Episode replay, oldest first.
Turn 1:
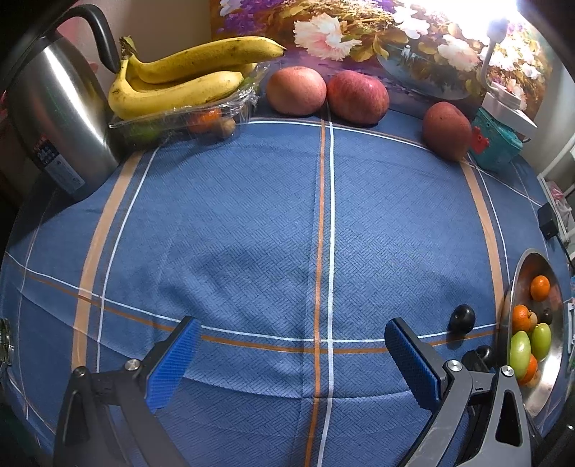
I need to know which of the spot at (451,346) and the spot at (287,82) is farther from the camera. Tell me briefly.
The spot at (287,82) is the farther one.
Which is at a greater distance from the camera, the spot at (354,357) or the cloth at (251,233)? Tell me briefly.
The cloth at (251,233), by depth.
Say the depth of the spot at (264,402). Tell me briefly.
It's roughly 13 centimetres from the lens.
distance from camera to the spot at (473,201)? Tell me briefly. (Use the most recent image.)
The camera is 20 centimetres from the spot at (473,201).
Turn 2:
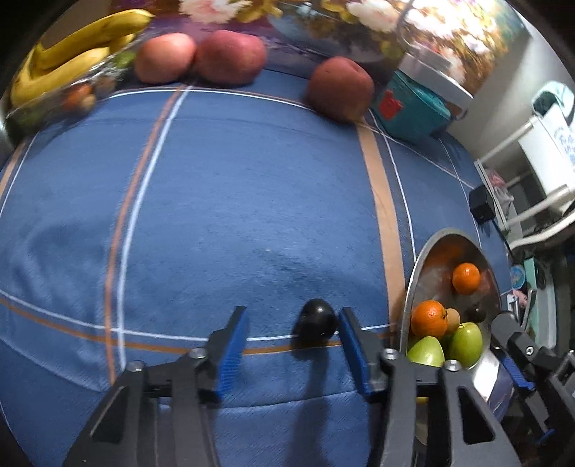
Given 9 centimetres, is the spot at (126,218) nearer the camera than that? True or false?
false
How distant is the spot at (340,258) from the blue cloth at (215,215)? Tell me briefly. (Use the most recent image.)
Close to 9 centimetres.
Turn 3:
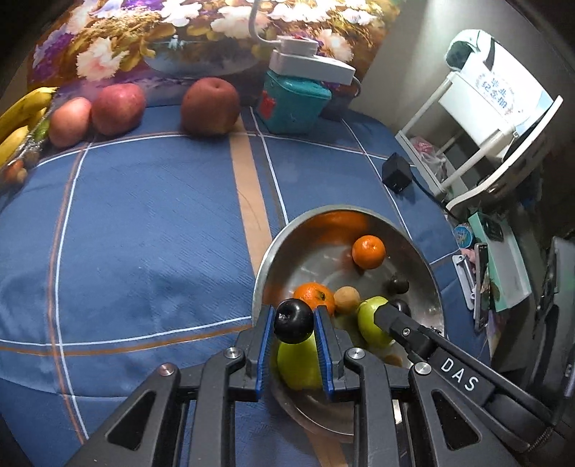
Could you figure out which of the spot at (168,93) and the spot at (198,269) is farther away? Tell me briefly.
That's the spot at (168,93).
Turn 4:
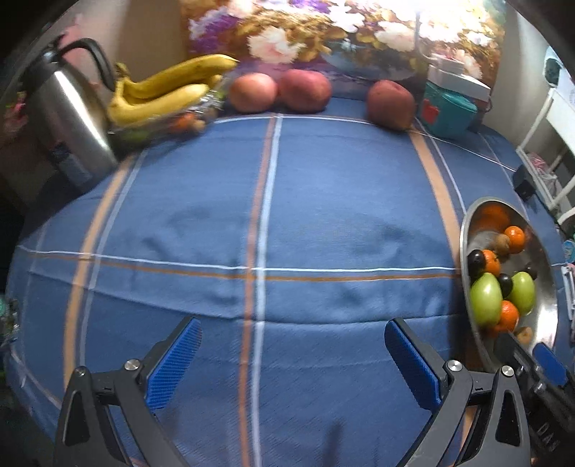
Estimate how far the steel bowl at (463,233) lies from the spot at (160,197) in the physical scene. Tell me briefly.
Straight line: 32 centimetres.
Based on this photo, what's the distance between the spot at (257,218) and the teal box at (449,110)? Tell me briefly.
Just about 34 centimetres.
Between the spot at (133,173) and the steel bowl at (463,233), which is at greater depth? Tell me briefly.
The spot at (133,173), by depth.
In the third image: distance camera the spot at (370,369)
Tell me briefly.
I'd estimate 7 centimetres.
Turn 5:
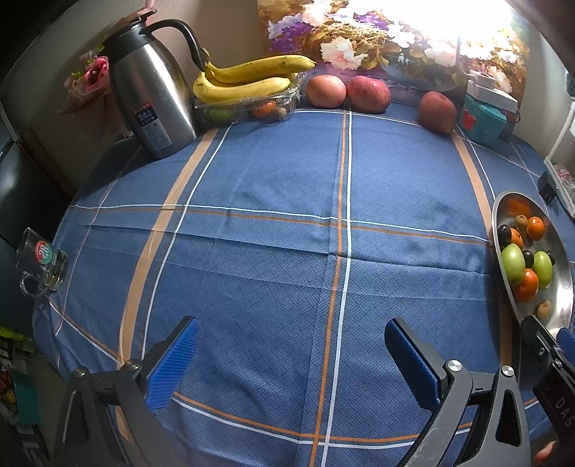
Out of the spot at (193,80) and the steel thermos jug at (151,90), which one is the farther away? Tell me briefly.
the spot at (193,80)
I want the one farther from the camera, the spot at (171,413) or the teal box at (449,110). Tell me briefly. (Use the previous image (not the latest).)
That would be the teal box at (449,110).
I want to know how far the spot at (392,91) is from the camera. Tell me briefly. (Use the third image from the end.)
Maybe 41 centimetres.
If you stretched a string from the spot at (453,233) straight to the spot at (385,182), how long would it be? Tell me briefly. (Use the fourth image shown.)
Best guess: 10 centimetres.
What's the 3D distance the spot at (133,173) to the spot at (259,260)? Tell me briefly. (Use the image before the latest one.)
About 24 centimetres apart.
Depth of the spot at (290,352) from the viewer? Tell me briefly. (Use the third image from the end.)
Somewhere near 14 centimetres.
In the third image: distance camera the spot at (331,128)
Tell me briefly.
Roughly 35 centimetres from the viewpoint.
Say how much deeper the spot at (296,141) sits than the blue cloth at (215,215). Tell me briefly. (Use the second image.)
4 centimetres.
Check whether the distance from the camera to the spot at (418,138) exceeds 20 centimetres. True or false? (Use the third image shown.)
true
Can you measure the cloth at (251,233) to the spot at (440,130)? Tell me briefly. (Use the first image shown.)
About 26 centimetres apart.
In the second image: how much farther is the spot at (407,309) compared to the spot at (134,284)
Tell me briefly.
2 centimetres.
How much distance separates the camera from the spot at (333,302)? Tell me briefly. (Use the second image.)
Depth: 15 centimetres.
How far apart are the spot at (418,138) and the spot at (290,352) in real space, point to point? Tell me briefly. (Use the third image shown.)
Around 67 centimetres.
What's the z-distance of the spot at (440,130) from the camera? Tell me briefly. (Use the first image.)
Looks like 20 centimetres.
